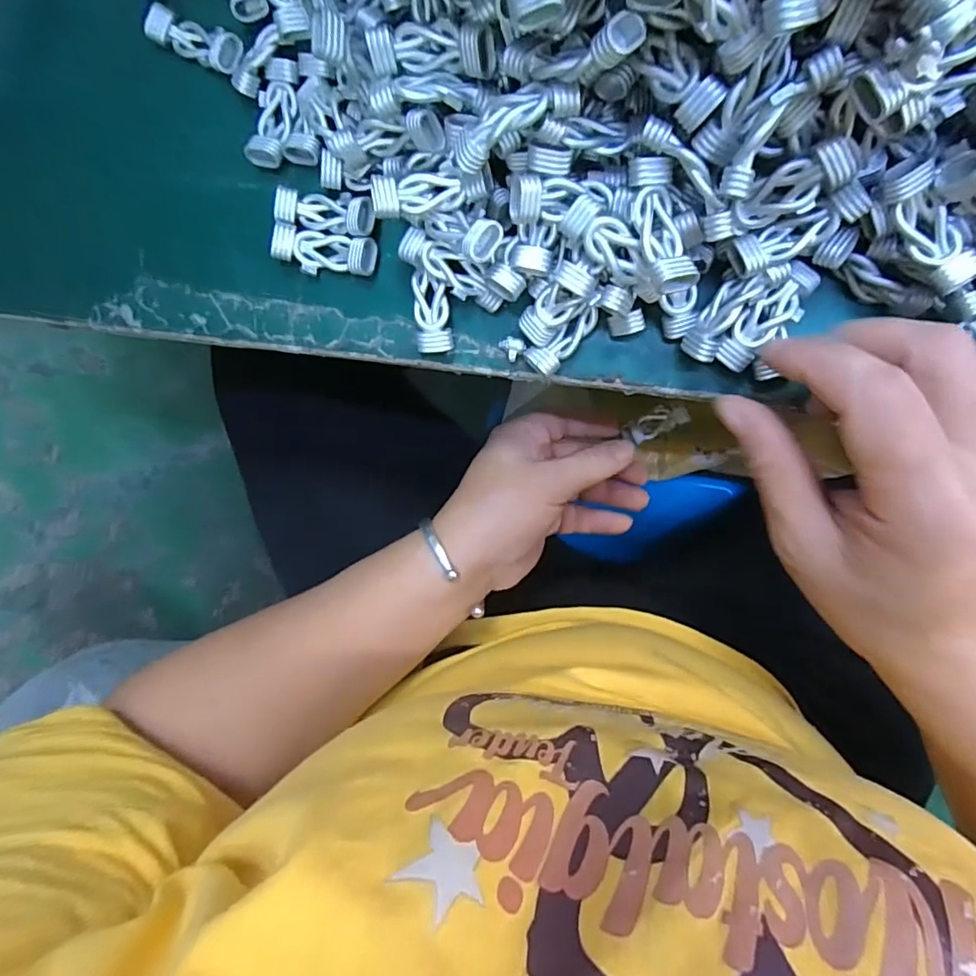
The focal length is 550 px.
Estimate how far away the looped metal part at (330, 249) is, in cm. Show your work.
Opposite edges: (271, 244), (376, 262)
True span ≈ 4.6 cm
Apparent span = √((376 − 271)² + (262 − 244)²) = 107 px
Distance = focal length × true span ÷ apparent span = 550 × 4.6 ÷ 107 = 23.6 cm
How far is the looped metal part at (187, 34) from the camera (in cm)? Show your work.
Opposite edges: (144, 20), (241, 59)
True span ≈ 4.5 cm
Apparent span = √((241 − 144)² + (59 − 20)²) = 105 px
Distance = focal length × true span ÷ apparent span = 550 × 4.5 ÷ 105 = 23.6 cm
